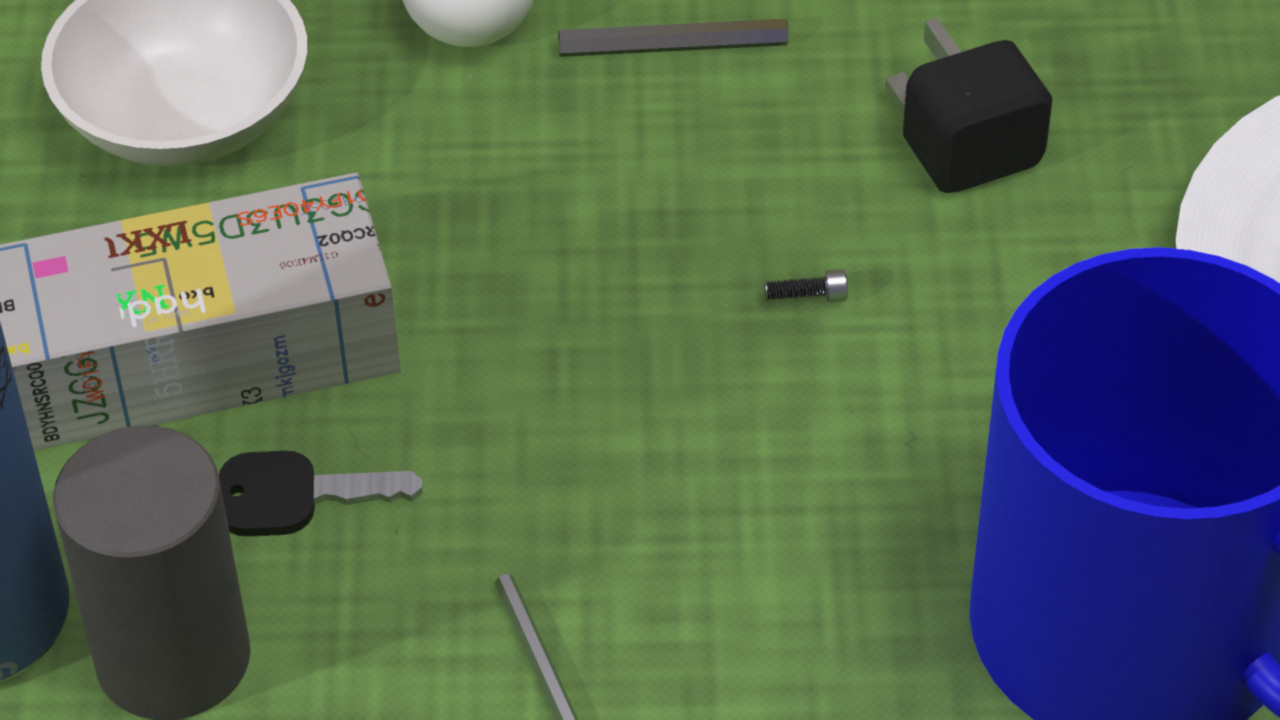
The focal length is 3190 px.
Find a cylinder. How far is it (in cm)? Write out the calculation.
Position in the image: (153, 571)
Edges: (75, 592), (232, 553)
Size in the image = √((232 - 75)² + (592 - 553)²) = 162 px
Physical size ≈ 4.0 cm
Depth = focal length × physical size / size in the image = 3190 × 4.0 / 162 = 78.8 cm
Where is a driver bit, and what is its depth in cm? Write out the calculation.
Position in the image: (673, 37)
Edges: (558, 43), (788, 31)
Size in the image = √((788 - 558)² + (43 - 31)²) = 230 px
Physical size ≈ 7.1 cm
Depth = focal length × physical size / size in the image = 3190 × 7.1 / 230 = 98.5 cm
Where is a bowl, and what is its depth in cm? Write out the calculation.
Position in the image: (174, 74)
Edges: (44, 83), (298, 83)
Size in the image = 298 - 44 = 254 px
Physical size ≈ 7.5 cm
Depth = focal length × physical size / size in the image = 3190 × 7.5 / 254 = 94.2 cm
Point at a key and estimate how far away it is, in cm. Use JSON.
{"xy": [297, 490], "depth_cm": 87.4}
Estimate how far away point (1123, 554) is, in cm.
75.8
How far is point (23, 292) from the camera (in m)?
0.88
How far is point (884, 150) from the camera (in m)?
0.96
